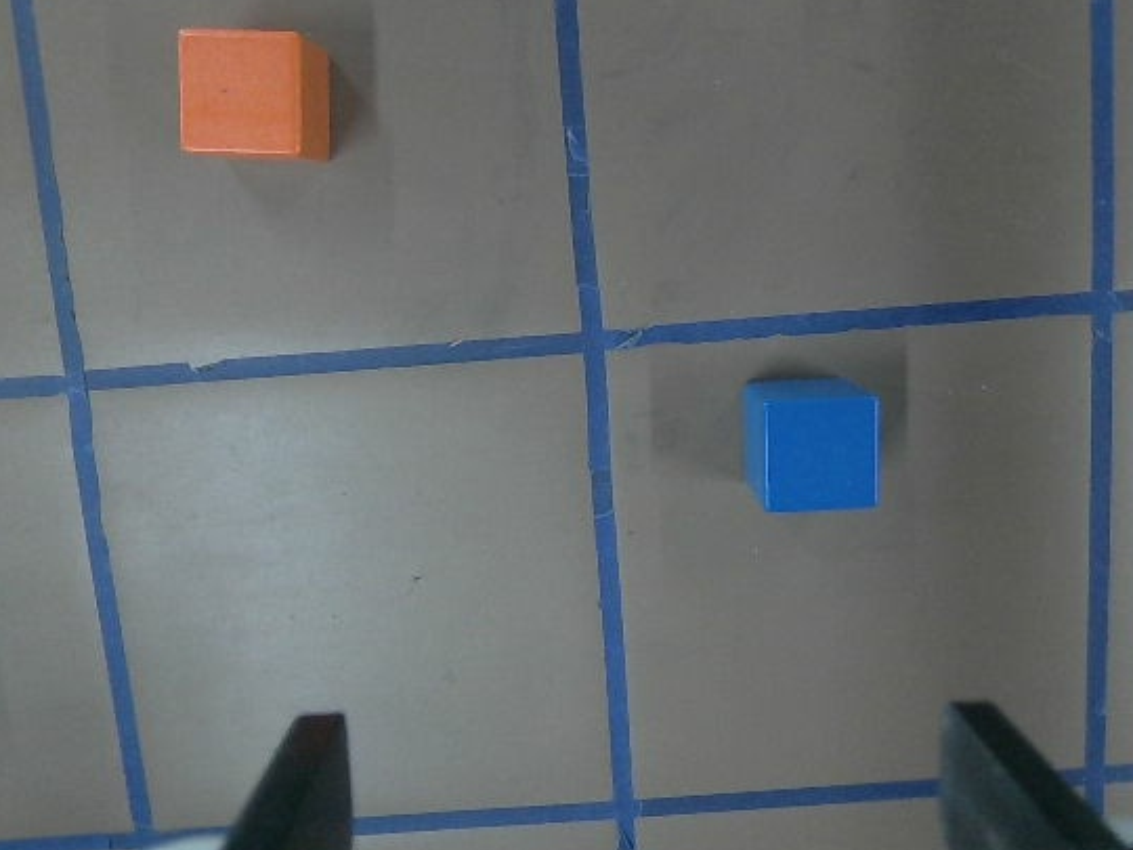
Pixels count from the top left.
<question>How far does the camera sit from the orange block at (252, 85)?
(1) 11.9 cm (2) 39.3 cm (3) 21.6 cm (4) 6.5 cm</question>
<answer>(2) 39.3 cm</answer>
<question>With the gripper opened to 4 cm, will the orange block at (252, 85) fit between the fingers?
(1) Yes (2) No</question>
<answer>(2) No</answer>
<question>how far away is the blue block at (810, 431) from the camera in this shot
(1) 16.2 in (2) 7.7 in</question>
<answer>(1) 16.2 in</answer>
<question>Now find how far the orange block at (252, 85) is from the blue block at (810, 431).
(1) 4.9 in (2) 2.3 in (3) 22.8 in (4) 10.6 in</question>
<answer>(4) 10.6 in</answer>
